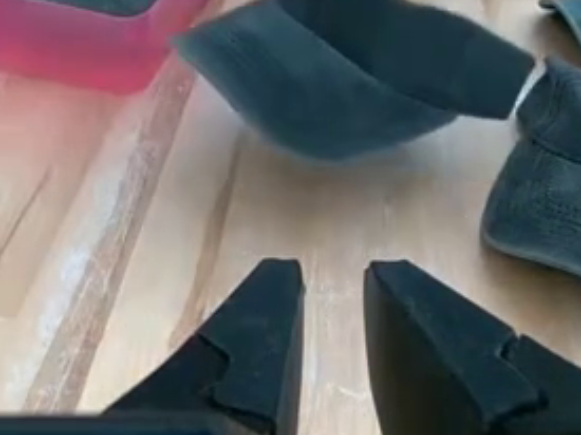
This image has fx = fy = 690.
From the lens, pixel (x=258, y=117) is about 39 cm away.
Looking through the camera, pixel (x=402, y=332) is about 9 cm away.
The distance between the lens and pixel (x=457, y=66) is 39 cm.
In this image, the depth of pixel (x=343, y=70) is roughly 38 cm.
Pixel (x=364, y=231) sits 40 cm from the camera.
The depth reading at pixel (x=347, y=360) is 34 cm.
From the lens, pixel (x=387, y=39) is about 39 cm away.
